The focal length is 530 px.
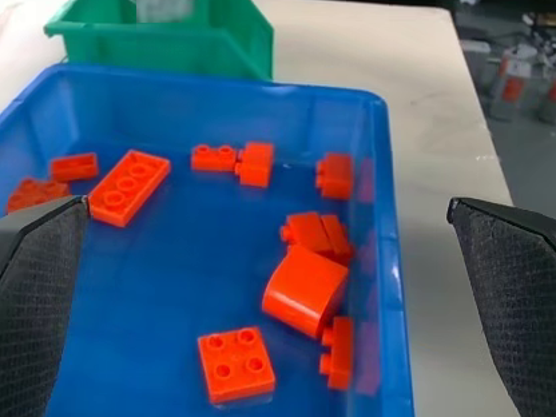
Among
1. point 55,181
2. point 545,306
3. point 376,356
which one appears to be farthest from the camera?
point 55,181

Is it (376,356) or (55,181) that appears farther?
(55,181)

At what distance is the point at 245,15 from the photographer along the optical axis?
0.453 metres

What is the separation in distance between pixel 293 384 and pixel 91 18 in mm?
336

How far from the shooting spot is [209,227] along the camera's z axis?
314mm

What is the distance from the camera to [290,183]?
349 millimetres

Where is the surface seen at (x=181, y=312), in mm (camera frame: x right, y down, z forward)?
(-50, 53, 267)

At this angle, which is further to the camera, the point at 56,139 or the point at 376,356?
the point at 56,139

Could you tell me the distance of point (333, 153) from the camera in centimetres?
35.4

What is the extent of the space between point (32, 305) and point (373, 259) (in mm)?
177

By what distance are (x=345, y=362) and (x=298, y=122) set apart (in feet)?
0.558

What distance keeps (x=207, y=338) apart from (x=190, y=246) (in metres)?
0.072

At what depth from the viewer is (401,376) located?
189mm

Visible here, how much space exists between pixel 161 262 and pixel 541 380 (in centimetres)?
23.6

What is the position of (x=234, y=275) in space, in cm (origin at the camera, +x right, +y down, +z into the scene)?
(-2.4, 3.7, 28.8)

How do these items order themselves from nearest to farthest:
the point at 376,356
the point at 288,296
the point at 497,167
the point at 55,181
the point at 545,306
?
the point at 545,306 < the point at 376,356 < the point at 288,296 < the point at 55,181 < the point at 497,167

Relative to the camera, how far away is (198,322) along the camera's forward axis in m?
0.263

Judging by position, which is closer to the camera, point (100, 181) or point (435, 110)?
point (100, 181)

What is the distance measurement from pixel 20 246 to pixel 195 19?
0.421 m

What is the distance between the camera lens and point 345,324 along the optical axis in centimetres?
25.2

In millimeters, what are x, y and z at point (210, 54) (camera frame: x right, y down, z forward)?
(-49, -112, 371)

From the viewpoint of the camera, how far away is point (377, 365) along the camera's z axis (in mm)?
194

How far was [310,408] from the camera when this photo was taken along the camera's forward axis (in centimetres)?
23.6
